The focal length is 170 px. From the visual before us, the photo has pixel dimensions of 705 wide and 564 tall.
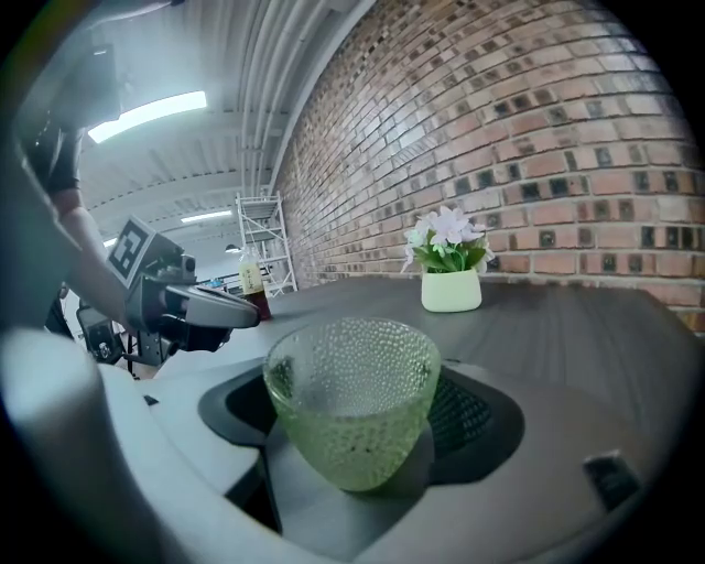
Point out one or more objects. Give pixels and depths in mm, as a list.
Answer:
- green cup [353, 391]: 100 mm

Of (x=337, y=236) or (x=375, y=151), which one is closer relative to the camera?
(x=375, y=151)

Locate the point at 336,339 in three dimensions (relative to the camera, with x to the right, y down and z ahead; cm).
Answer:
(-1.0, 3.9, 9.8)

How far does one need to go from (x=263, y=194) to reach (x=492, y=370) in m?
4.370

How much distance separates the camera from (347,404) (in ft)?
0.320

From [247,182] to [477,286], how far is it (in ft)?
12.223

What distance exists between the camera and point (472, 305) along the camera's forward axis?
280mm

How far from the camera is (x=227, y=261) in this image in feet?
14.204

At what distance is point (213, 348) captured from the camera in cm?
16.7

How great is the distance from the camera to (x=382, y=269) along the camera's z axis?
0.806m

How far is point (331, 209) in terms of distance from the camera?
1.096 m

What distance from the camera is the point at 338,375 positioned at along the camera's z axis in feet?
0.328

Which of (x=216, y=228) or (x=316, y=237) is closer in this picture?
(x=316, y=237)

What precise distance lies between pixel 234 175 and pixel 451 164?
150.73 inches

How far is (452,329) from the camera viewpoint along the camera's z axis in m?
0.237

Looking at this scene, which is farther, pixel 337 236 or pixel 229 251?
pixel 229 251

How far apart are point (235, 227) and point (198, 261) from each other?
1446 millimetres

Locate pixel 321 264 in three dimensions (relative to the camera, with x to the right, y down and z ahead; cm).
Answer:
(-28.4, -11.0, 145.4)
